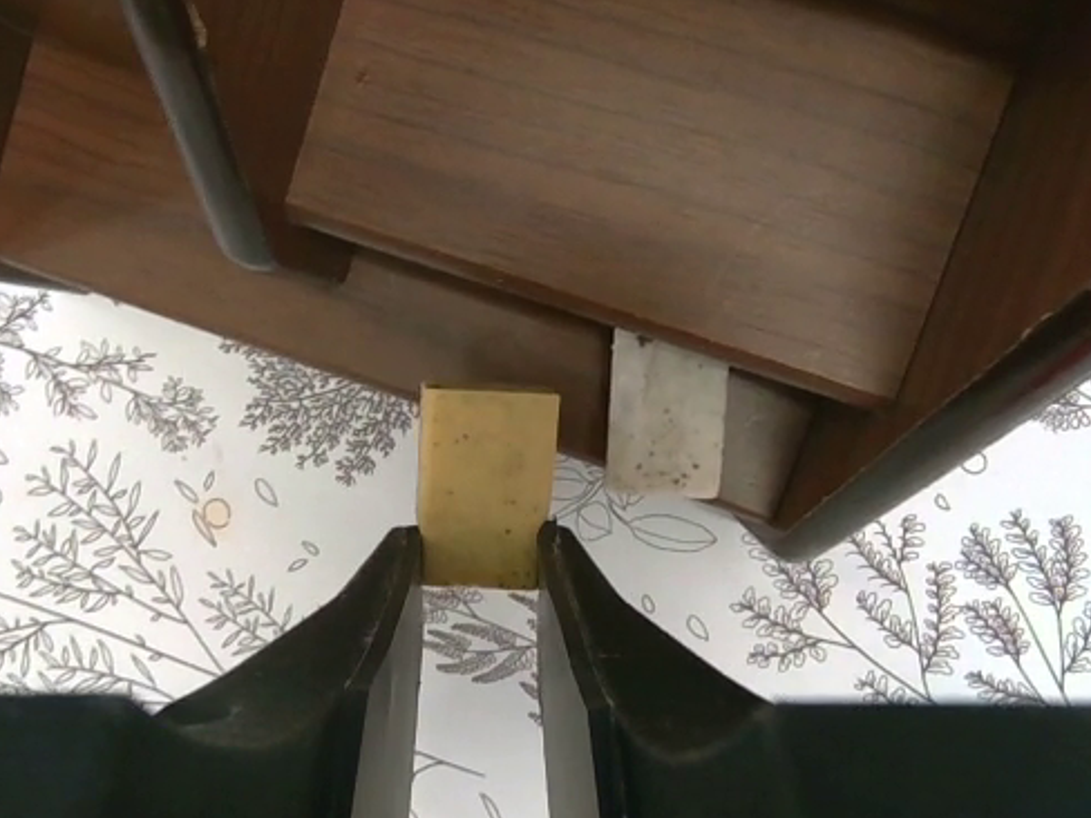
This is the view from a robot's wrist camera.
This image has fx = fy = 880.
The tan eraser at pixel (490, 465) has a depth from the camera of 141 millimeters.
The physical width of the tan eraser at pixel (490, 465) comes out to 21 millimeters.
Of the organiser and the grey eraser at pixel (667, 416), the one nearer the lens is the organiser.
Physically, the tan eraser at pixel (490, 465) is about 32 millimeters in length.
